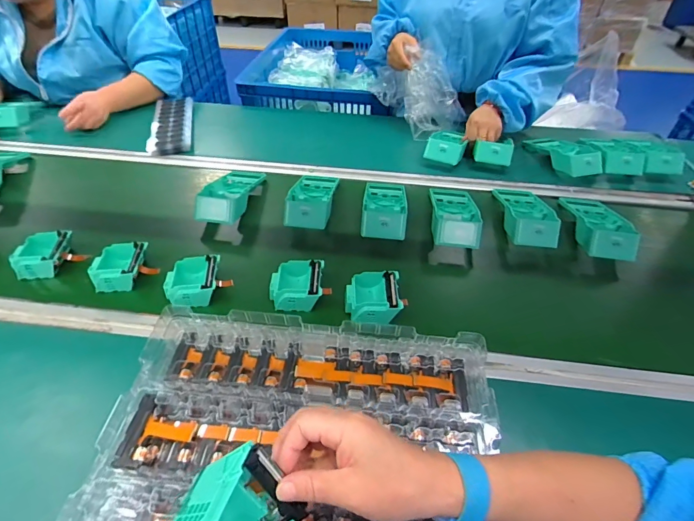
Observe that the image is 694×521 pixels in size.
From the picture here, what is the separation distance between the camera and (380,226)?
669mm

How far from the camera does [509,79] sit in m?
0.992

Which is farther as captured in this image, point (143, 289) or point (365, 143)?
point (365, 143)

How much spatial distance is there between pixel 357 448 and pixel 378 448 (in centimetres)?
1.6

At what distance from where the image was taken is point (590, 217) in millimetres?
782

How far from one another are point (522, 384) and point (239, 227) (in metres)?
0.553

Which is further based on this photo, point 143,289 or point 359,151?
point 359,151

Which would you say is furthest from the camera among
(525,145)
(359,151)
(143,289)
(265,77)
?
(265,77)

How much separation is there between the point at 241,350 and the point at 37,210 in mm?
678

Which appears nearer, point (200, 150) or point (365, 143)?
point (365, 143)

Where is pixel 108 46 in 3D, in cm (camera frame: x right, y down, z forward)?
(-68.3, -61.2, 107.0)

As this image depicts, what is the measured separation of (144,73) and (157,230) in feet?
2.123

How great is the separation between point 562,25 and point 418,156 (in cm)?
46.1

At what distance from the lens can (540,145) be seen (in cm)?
96.8

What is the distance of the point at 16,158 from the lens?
867 mm

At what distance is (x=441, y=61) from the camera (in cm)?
98.4

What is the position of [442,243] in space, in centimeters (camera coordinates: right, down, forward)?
(17.3, -3.0, 67.5)

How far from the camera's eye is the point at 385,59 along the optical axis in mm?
1027

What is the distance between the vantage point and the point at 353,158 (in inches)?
46.06

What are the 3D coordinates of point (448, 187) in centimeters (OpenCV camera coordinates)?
(23.1, -16.7, 84.9)

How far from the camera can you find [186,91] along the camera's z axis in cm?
212.6

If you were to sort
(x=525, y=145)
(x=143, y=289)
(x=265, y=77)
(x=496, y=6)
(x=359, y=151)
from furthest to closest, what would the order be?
(x=265, y=77)
(x=359, y=151)
(x=525, y=145)
(x=496, y=6)
(x=143, y=289)

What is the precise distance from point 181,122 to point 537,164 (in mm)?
951
